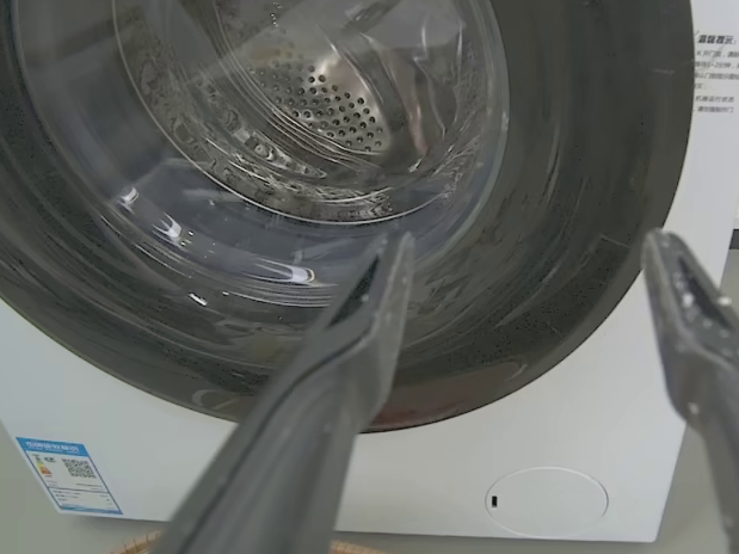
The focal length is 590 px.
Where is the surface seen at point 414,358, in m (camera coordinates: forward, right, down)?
(0.407, 0.030, 0.055)

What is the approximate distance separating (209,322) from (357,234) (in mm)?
119

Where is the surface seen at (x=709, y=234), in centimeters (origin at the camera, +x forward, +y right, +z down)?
(33.2, 20.9, -2.4)

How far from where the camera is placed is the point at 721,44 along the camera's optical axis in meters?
0.271

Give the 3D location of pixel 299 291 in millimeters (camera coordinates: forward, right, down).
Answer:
(453, -49, 10)

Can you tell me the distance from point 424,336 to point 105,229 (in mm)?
232

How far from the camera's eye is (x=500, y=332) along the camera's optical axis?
37.5 centimetres

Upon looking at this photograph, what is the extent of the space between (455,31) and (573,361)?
0.253 m

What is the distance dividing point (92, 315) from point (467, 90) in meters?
0.309

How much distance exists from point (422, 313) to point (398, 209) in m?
0.087

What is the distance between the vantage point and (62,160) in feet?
1.418

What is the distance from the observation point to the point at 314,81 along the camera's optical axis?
417 millimetres

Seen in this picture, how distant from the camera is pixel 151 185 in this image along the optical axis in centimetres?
46.2

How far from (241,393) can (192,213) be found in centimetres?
13.6

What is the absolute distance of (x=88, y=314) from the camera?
474 mm

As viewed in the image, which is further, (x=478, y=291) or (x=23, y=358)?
(x=23, y=358)

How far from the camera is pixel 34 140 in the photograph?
16.65 inches

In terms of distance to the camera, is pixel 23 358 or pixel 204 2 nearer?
pixel 204 2

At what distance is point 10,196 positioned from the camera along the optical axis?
0.438m

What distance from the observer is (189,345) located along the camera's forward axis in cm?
46.8
